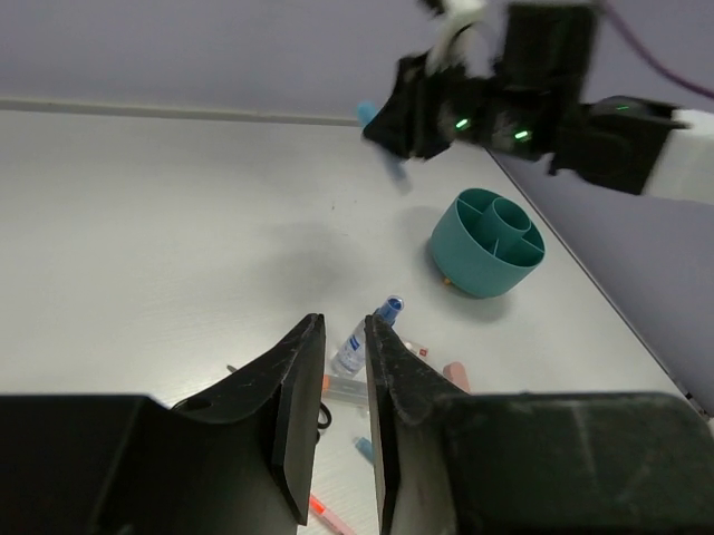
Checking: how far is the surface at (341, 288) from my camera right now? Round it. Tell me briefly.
About 55 cm.
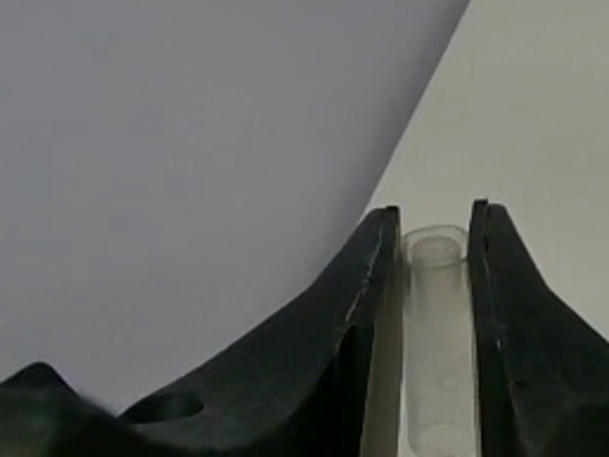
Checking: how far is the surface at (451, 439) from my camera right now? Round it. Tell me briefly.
About 16 cm.
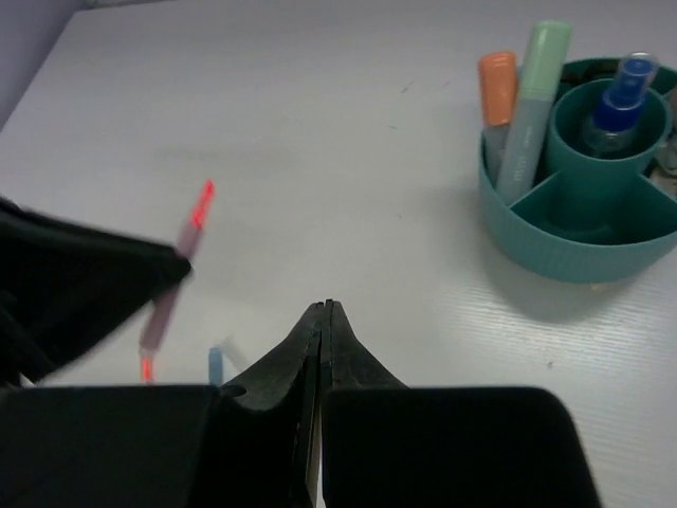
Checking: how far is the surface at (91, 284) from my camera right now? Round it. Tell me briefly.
About 19 cm.
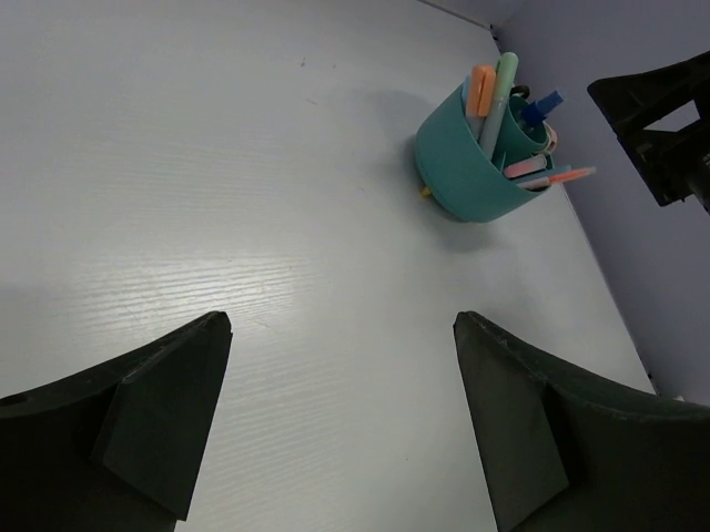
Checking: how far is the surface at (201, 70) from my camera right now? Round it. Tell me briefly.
About 39 cm.
